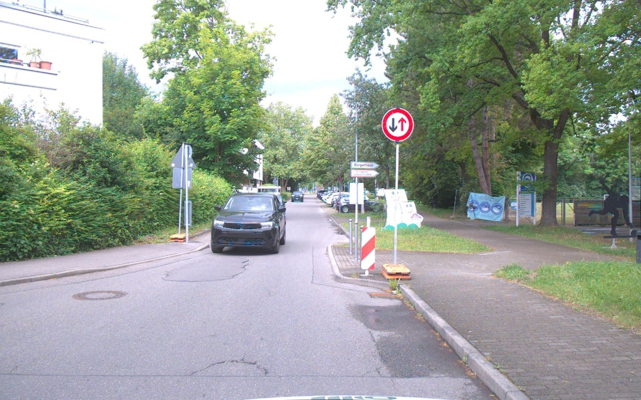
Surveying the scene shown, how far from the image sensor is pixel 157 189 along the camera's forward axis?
59.3ft

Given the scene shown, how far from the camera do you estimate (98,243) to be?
14134 mm

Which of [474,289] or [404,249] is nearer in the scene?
[474,289]

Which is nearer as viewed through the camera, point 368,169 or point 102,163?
point 102,163

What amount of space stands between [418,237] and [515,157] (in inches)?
1528

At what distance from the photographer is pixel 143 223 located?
54.4ft

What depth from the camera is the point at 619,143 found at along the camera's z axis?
1033 inches

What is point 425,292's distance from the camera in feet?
26.8

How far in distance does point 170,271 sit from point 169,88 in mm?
25413

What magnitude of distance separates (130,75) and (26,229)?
2963 centimetres

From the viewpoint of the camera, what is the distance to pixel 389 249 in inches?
641

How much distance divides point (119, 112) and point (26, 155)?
21037 millimetres

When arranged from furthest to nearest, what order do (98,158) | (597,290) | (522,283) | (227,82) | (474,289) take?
(227,82) → (98,158) → (522,283) → (474,289) → (597,290)

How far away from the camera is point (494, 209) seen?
37850mm

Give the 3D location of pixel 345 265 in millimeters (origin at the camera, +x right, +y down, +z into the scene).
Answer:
(448, 1474, 12067)

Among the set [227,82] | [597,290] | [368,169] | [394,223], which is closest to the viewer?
[597,290]

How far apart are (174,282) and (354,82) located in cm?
1927

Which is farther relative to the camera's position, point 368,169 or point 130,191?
point 368,169

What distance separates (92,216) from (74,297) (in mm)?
5985

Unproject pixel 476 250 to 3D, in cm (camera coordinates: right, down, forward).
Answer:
(476, 163, 1700)

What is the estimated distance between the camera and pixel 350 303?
7909mm

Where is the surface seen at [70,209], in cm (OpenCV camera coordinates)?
(-612, 30, 1290)

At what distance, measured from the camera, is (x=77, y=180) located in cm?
1385
